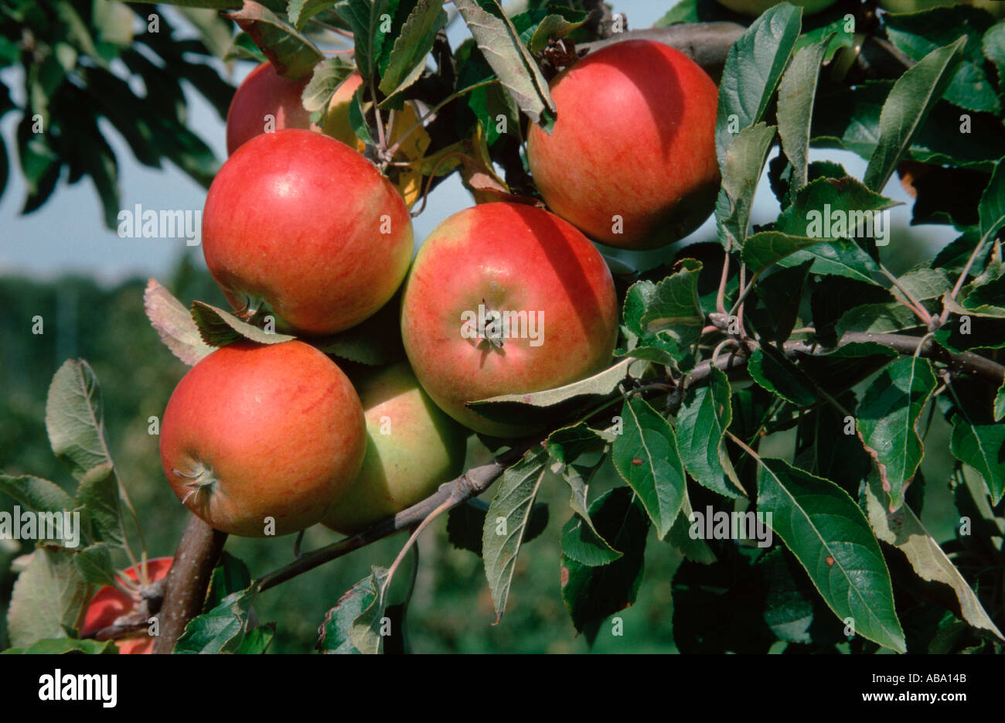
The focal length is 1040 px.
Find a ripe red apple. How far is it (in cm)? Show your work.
Pixel: (513, 285)
Opposite edges: (415, 370), (594, 247)
Apparent size = √((594 − 415)² + (370 − 247)²) = 217 px
Actual size ≈ 7.9 cm
Distance from the camera = focal length × actual size / apparent size = 1040 × 7.9 / 217 = 37.9 cm
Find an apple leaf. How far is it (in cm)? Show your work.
Pixel: (832, 547)
Opposite edges: (768, 458), (904, 649)
Apparent size = √((904 − 768)² + (649 − 458)²) = 234 px
Actual size ≈ 7.5 cm
Distance from the camera = focal length × actual size / apparent size = 1040 × 7.5 / 234 = 33.3 cm
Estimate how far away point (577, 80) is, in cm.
39.3
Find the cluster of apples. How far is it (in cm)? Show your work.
Pixel: (471, 261)
Opposite edges: (165, 467), (712, 84)
Apparent size = √((712 − 165)² + (467 − 84)²) = 668 px
Actual size ≈ 24.4 cm
Distance from the camera = focal length × actual size / apparent size = 1040 × 24.4 / 668 = 38.0 cm
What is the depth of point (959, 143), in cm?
42.8
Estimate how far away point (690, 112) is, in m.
0.388
